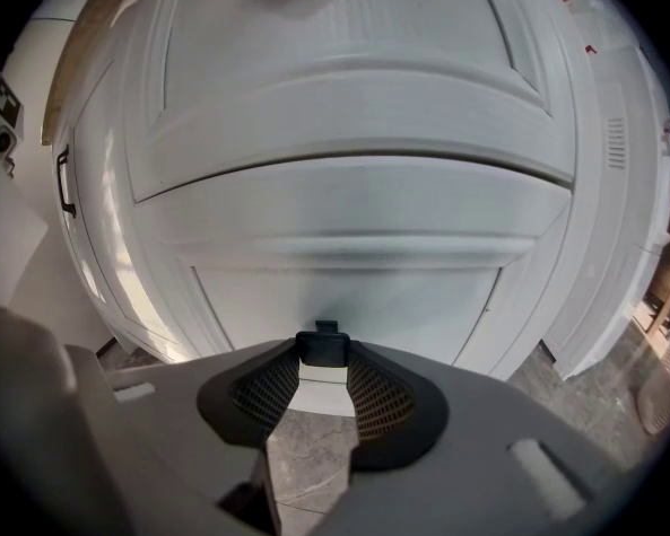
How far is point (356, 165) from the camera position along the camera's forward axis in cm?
6.8

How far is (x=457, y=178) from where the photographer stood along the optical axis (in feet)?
0.212

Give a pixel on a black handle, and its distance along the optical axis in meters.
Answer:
(323, 349), 0.102 meters

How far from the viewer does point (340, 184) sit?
74 millimetres

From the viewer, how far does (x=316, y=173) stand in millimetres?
72

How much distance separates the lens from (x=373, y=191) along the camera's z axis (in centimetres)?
7.4

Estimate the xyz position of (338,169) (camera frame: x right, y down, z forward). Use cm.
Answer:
(0.2, -4.4, 7.0)

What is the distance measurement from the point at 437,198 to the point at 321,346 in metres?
0.106

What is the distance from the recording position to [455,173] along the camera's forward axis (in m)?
0.063

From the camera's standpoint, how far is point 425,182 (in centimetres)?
6.8

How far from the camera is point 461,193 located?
0.223 ft

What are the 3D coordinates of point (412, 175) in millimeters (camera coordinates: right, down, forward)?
(35, -41, 67)
